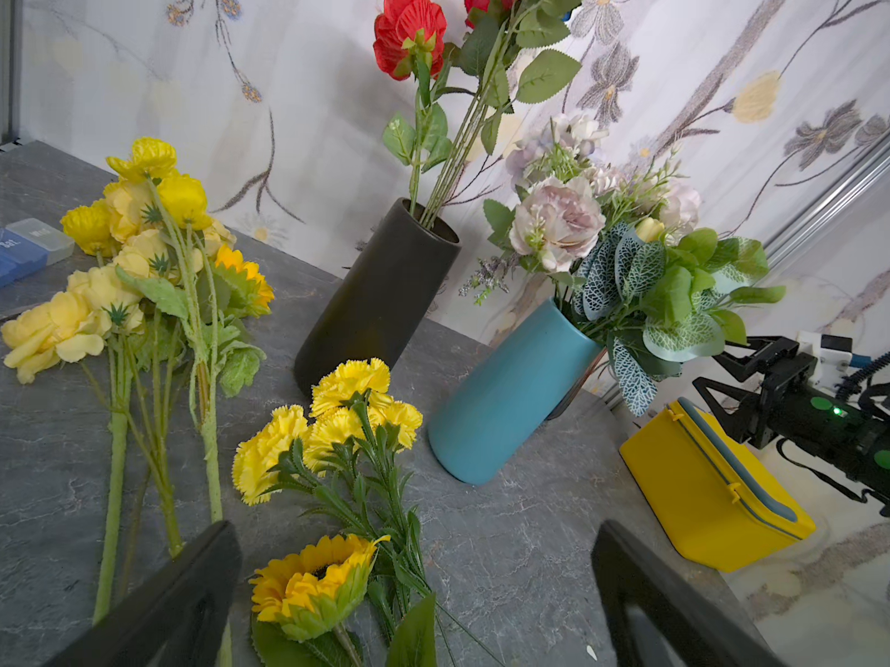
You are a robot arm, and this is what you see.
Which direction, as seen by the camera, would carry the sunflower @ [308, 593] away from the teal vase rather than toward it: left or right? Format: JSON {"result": "left"}
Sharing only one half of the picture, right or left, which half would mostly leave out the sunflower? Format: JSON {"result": "right"}
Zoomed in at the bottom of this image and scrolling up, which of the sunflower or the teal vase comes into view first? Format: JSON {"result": "the sunflower"}
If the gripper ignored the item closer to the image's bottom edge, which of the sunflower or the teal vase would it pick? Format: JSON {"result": "the teal vase"}
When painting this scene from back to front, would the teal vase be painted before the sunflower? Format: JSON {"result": "yes"}
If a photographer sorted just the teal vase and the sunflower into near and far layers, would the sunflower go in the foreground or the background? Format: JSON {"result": "the foreground"}
